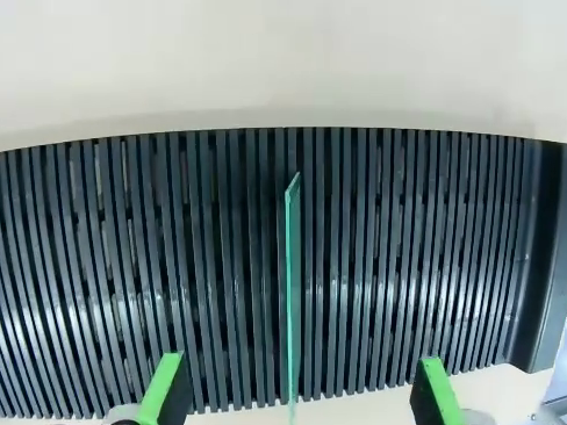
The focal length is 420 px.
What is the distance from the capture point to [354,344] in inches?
10.25

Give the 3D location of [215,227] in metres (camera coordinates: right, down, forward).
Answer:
(-0.038, 0.008, 0.232)

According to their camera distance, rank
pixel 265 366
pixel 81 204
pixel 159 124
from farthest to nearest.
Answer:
1. pixel 265 366
2. pixel 159 124
3. pixel 81 204

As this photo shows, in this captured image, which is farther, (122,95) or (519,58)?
(519,58)

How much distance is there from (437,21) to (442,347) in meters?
0.229

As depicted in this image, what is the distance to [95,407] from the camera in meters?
0.235

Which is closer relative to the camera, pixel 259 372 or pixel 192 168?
pixel 192 168

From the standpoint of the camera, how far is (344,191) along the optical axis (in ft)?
0.778

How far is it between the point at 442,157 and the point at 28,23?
27.0 centimetres

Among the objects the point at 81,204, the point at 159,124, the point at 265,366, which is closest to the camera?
the point at 81,204

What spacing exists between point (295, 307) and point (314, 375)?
5.6 centimetres

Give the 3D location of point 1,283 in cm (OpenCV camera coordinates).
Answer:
(-17.1, 3.9, 20.9)

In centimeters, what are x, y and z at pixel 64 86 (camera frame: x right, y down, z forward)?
(-13.0, -7.7, 21.7)

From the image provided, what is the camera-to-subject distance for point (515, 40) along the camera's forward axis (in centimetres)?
26.2

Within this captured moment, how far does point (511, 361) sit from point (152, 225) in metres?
0.286

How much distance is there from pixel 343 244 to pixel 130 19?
186 mm

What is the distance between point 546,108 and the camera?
278 mm

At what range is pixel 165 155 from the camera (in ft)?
0.706

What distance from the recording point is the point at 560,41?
26.9cm

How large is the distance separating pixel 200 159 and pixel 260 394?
15.4cm

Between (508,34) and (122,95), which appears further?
(508,34)

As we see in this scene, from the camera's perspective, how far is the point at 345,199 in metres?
0.239

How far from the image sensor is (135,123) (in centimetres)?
23.0
